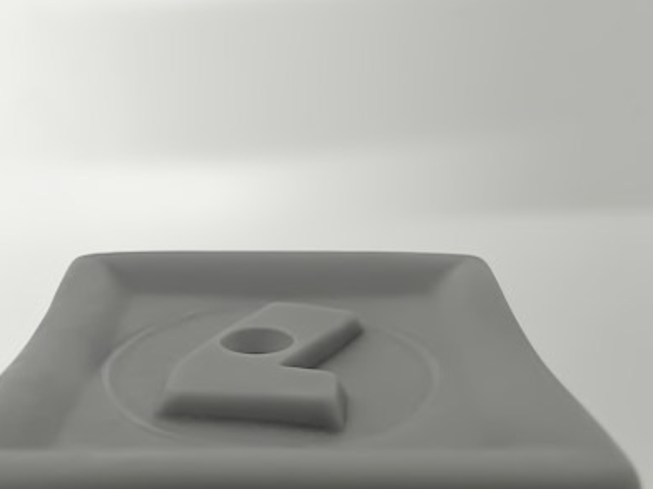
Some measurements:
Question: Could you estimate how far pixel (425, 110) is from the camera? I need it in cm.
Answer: 25.6cm

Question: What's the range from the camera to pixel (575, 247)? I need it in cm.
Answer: 27.0cm

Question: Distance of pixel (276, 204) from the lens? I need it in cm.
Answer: 26.2cm

